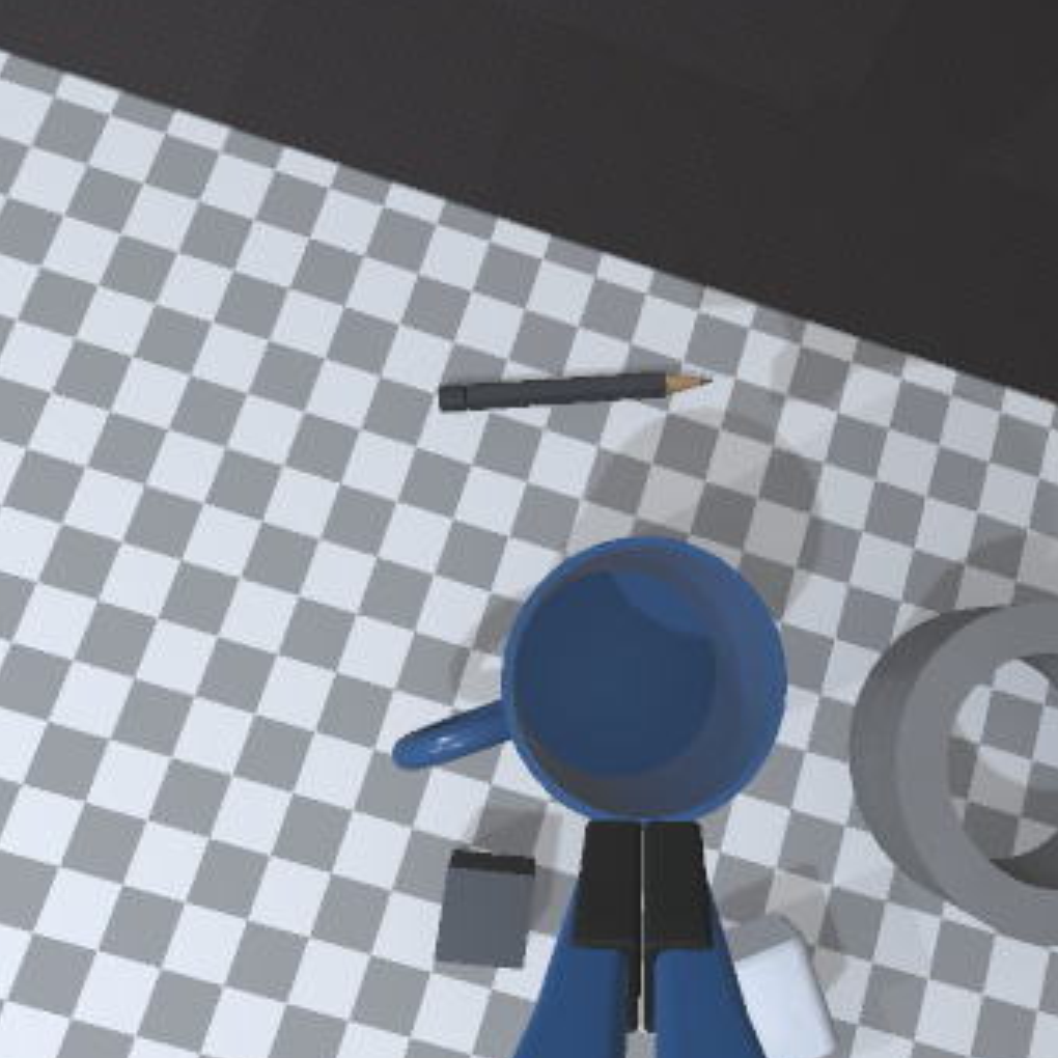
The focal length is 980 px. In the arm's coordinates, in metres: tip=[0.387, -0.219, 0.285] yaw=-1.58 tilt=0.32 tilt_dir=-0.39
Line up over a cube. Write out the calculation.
Cube: at (486, 910)
Going straight down, the gripper lands at: (576, 742)
Error right in the picture ≈ -0.029 m
Error up in the picture ≈ -0.050 m
Picture right, in the arm's axes = (cos(yaw), sin(yaw)) = (cos(-1.58), sin(-1.58)) = (-0.009, -1.000)
Picture up, in the arm's axes = (-sin(yaw), cos(yaw)) = (1.000, -0.009)
Move = error right × picture right + error up × picture up = -0.029 × (-0.009, -1.000) + (-0.050) × (1.000, -0.009) = (-0.050, 0.029) m
New position = tip + move = (0.387, -0.219) + (-0.050, 0.029) = (0.337, -0.190) m
Length of the move = √((-0.050)² + 0.029²) = 0.058 m
Lined up before moving (within 0.02 m)? 0.058 ≥ 0.02, so no
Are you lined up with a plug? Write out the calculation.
Plug: at (782, 997)
Going straight down, the gripper lands at: (576, 742)
Error right in the picture ≈ 0.067 m
Error up in the picture ≈ -0.076 m
Picture right, in the arm's axes = (cos(yaw), sin(yaw)) = (cos(-1.58), sin(-1.58)) = (-0.009, -1.000)
Picture up, in the arm's axes = (-sin(yaw), cos(yaw)) = (1.000, -0.009)
Move = error right × picture right + error up × picture up = 0.067 × (-0.009, -1.000) + (-0.076) × (1.000, -0.009) = (-0.077, -0.066) m
New position = tip + move = (0.387, -0.219) + (-0.077, -0.066) = (0.310, -0.285) m
Length of the move = √((-0.077)² + (-0.066)²) = 0.101 m
Lined up (within 0.02 m)? 0.101 ≥ 0.02, so no
